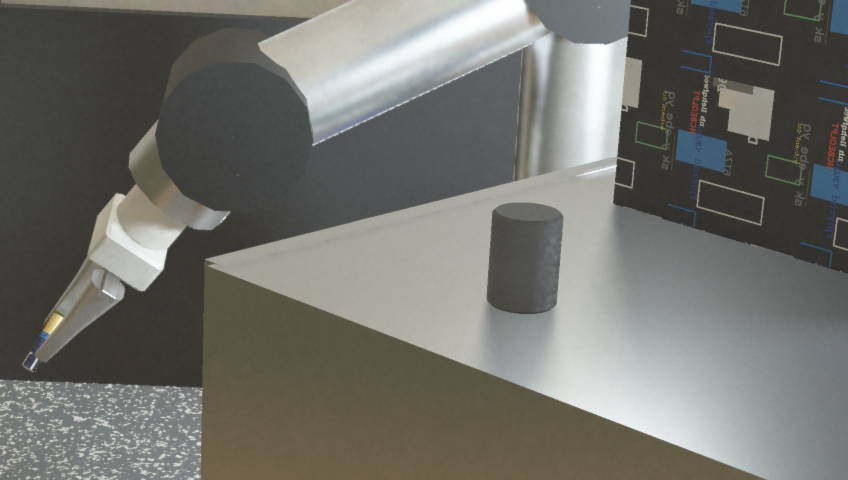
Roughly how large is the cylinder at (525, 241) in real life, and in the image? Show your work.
Real size ~ 4.1 cm
Opposite edges: (520, 313), (528, 203)
Apparent size = sqrt((528 - 520)**2 + (313 - 203)**2) = 110 px
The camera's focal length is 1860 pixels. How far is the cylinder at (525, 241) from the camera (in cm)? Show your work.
Depth = focal length * real size / apparent size = 1860 * 4.1 / 110 = 69.3 cm
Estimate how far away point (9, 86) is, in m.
1.764
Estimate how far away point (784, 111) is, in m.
0.744
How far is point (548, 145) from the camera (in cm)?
128.9
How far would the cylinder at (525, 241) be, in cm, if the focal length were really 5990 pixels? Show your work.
Depth = focal length * real size / apparent size = 5990 * 4.1 / 110 = 223.3 cm
